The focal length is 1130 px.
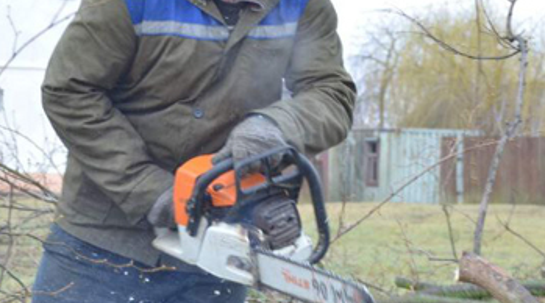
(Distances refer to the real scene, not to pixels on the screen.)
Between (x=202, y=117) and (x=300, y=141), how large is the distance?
0.30 metres

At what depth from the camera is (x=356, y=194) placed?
96.1 feet

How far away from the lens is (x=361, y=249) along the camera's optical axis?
11226mm

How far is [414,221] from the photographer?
53.8 feet

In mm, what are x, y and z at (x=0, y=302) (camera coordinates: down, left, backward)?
(522, 941, -3893)

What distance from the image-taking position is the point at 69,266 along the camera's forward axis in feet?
10.0

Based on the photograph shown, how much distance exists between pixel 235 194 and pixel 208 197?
0.27ft

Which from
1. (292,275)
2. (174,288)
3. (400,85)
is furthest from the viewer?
(400,85)

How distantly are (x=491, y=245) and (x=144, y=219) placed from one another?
10.5m

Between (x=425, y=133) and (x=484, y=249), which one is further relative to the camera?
(x=425, y=133)

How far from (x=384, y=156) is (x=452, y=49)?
2929cm

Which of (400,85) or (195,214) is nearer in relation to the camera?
(195,214)

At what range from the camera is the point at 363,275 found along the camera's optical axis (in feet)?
23.5

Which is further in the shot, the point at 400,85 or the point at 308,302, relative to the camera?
the point at 400,85

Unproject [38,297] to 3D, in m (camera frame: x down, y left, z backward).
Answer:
(0.39, 0.63, -3.02)

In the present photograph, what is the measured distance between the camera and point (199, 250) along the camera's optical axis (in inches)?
108

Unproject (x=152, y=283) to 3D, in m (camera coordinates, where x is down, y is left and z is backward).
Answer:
(0.36, 0.33, -3.08)

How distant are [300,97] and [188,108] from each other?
31cm

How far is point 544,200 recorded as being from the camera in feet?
81.8

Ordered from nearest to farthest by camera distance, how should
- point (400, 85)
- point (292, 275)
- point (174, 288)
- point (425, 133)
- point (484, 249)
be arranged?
point (292, 275) < point (174, 288) < point (484, 249) < point (425, 133) < point (400, 85)

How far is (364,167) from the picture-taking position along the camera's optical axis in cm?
3172

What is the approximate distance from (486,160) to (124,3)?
21506 millimetres

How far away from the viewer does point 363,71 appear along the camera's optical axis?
4021cm
